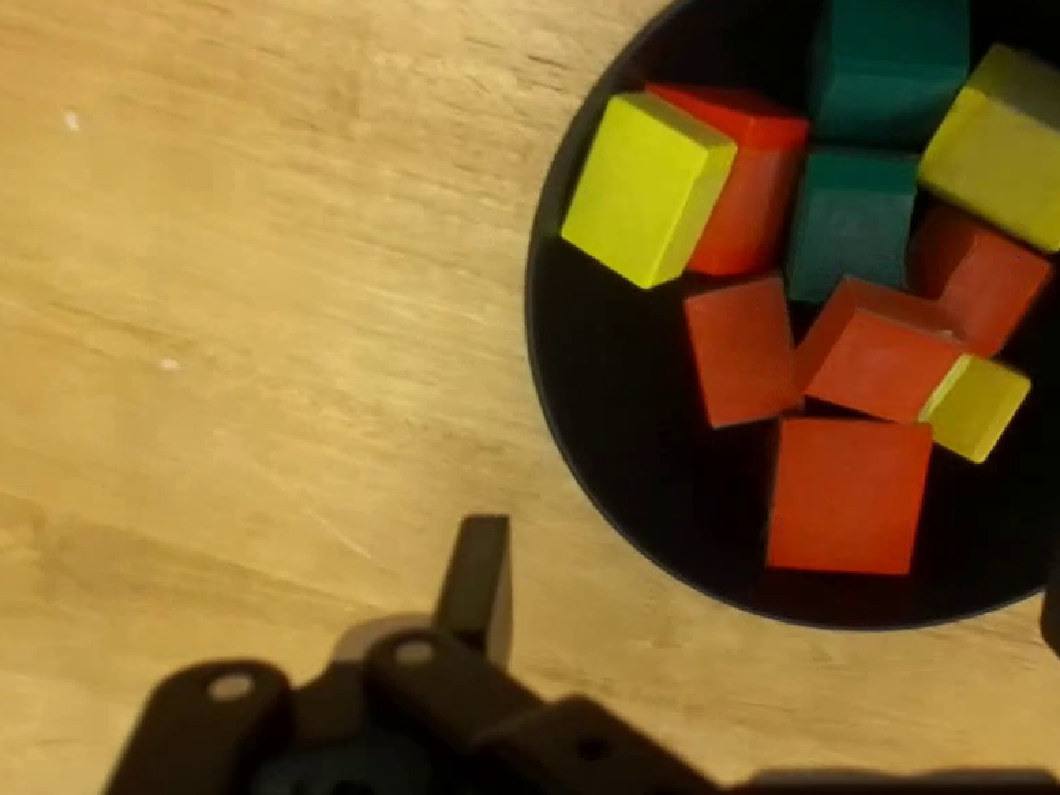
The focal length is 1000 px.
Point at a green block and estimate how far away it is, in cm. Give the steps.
Position in the image: (857, 186)
Opposite edges: (793, 221), (908, 234)
Size in the image = sqrt((908 - 793)**2 + (234 - 221)**2) = 116 px
Physical size ~ 2.9 cm
Distance = focal length * physical size / size in the image = 1000 * 2.9 / 116 = 25.0 cm
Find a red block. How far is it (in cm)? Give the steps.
Position in the image: (851, 461)
Opposite edges: (842, 571), (856, 420)
Size in the image = sqrt((856 - 842)**2 + (571 - 420)**2) = 152 px
Physical size ~ 4.3 cm
Distance = focal length * physical size / size in the image = 1000 * 4.3 / 152 = 28.3 cm
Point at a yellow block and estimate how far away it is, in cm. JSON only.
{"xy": [1033, 138], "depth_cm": 23.7}
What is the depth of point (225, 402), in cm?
32.9
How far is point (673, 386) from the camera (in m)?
0.287
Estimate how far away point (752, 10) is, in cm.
25.5
